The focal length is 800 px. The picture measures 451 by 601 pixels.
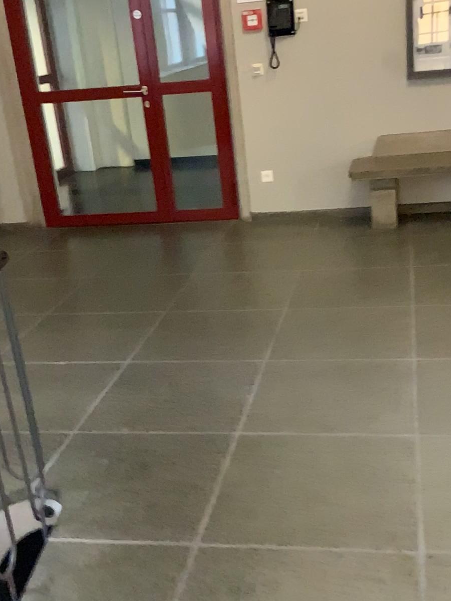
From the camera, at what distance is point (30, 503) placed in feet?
7.85

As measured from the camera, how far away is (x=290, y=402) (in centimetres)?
331

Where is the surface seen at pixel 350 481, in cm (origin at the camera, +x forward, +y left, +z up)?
(273, -43, -62)

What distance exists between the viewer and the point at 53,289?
502 cm

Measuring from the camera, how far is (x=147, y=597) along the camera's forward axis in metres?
2.31

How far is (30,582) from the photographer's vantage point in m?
2.42

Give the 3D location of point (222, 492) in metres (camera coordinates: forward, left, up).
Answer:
(2.76, 0.01, -0.66)

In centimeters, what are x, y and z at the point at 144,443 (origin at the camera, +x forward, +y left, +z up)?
(313, 32, -56)

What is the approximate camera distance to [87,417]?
3377 millimetres

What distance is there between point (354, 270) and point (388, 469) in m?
2.13

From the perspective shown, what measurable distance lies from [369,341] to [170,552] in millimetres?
1647

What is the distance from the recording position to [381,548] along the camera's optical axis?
237 centimetres

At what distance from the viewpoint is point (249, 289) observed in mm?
4662

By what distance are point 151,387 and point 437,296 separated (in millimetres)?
1627

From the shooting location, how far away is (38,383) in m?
3.74
